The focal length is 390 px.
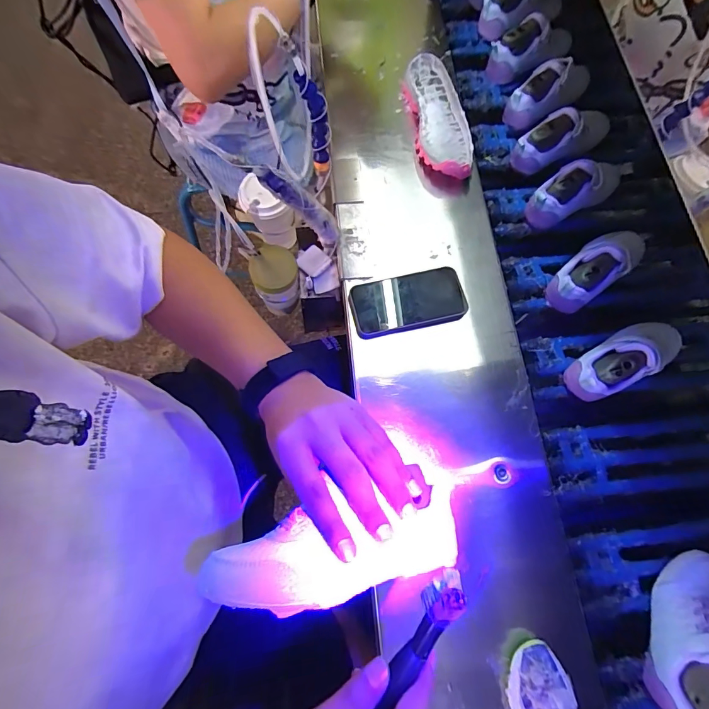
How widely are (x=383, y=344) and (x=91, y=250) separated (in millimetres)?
382

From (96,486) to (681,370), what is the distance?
30.23 inches

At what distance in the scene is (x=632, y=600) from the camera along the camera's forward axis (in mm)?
514

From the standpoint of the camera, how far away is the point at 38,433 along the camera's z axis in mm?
256

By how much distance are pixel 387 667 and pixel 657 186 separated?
0.863m

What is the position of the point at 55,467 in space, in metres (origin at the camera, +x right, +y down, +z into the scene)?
(-0.198, 0.075, 0.259)

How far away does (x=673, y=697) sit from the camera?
1.433ft

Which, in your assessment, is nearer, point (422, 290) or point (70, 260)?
point (70, 260)

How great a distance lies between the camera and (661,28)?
2.452 ft

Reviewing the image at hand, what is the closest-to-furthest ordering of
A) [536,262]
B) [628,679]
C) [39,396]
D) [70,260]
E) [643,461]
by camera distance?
[39,396]
[70,260]
[628,679]
[643,461]
[536,262]

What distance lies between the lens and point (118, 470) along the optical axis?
1.006ft

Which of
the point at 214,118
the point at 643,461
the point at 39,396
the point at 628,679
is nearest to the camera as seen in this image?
the point at 39,396

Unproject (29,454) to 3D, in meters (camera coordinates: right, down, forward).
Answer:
(-0.205, 0.063, 0.248)

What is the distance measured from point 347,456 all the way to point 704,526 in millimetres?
593

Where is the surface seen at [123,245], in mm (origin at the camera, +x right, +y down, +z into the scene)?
(-197, -93, 334)

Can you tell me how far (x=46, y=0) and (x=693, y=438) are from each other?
1.211 metres

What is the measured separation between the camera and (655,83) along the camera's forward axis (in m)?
0.823

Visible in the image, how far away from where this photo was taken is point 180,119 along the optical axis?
749 mm

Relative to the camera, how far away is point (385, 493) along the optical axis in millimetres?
270

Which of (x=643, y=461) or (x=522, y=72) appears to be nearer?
(x=643, y=461)

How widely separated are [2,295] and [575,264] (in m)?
0.673

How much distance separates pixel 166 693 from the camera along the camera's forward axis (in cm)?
33.7

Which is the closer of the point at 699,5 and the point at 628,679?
the point at 628,679
